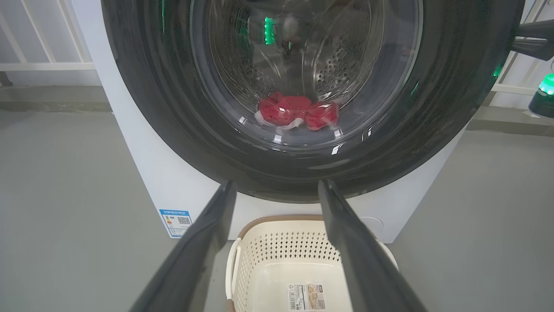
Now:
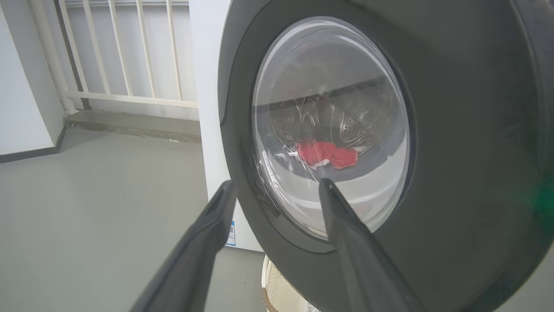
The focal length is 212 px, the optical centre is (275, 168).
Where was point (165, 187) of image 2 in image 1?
[110, 172]
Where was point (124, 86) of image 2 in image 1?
[43, 51]
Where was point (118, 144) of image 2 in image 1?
[51, 125]
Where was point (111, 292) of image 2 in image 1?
out of view
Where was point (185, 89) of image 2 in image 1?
hidden
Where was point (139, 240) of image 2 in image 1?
[78, 244]
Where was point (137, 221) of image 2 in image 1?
[75, 219]
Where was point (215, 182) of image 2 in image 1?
[150, 165]
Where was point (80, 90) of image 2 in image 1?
out of view
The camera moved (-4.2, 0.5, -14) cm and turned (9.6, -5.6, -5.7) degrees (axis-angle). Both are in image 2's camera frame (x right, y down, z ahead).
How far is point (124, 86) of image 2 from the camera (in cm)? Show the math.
Same point in image 1: (43, 51)
Lens distortion: too large to triangulate
Depth by eye ≈ 138.3 cm
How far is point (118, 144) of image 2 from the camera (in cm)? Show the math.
Same point in image 1: (51, 125)
Lens distortion: too large to triangulate
Depth by eye ≈ 137.5 cm
